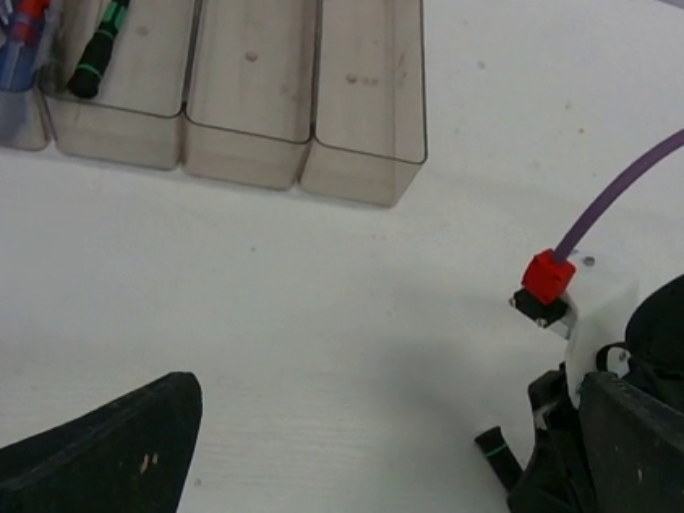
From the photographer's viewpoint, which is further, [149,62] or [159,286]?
[149,62]

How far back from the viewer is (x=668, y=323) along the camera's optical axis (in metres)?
0.226

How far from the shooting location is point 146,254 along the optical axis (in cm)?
41.6

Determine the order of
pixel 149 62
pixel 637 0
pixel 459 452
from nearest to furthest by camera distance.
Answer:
pixel 459 452 < pixel 149 62 < pixel 637 0

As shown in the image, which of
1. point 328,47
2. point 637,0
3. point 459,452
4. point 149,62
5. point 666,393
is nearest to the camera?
point 666,393

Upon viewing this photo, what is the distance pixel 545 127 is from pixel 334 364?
29.1 cm

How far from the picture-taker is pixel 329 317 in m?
0.427

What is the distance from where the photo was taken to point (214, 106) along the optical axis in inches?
18.57

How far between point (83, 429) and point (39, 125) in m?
0.345

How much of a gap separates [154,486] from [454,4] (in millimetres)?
550

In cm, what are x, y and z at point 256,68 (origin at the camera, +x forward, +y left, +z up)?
(49.4, 6.2, 13.8)

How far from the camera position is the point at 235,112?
1.552 feet

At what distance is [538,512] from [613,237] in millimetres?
256

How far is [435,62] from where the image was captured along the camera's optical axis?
1.794 feet

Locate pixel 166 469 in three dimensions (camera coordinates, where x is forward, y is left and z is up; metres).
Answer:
(0.131, 0.036, -0.044)

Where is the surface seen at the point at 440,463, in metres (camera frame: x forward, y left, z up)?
(0.401, -0.064, -0.135)

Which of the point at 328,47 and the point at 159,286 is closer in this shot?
the point at 159,286

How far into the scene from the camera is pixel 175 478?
136 mm

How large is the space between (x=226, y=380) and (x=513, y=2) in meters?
0.445

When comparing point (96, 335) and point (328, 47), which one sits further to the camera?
point (328, 47)

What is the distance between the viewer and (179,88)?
1.541 feet

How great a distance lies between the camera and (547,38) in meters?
0.597

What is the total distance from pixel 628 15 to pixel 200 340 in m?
0.546
